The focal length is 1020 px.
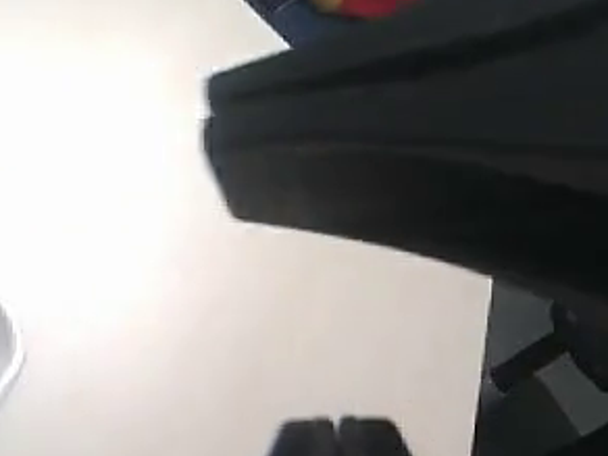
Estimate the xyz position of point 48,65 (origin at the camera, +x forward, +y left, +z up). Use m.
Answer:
(0.577, 0.143, 0.091)

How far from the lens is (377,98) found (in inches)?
5.40

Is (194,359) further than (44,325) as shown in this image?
Yes

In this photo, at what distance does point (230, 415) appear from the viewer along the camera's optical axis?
52.2 cm

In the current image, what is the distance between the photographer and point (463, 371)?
2.328 feet

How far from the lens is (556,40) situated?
127 mm

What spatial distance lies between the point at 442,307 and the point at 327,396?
0.178m

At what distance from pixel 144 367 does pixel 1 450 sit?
94 millimetres

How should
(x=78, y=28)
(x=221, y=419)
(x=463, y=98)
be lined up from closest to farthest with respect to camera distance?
(x=463, y=98), (x=221, y=419), (x=78, y=28)

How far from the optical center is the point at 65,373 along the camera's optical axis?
46.4cm

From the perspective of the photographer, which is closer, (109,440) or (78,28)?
(109,440)

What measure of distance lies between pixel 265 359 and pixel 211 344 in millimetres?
39

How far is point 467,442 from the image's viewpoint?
0.664 m

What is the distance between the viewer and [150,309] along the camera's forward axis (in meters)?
0.525

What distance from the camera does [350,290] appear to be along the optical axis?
665 millimetres

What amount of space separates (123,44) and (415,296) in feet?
0.862

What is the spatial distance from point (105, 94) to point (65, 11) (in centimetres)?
6.2

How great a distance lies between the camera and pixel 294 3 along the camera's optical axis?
143.9cm

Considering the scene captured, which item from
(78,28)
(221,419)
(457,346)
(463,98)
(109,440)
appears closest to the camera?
(463,98)

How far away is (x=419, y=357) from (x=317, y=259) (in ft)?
0.321

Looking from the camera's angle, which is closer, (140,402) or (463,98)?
(463,98)

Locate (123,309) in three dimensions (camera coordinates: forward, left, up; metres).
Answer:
(0.511, 0.089, -0.040)

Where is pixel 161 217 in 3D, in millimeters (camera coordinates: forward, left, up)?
(571, 79, 6)
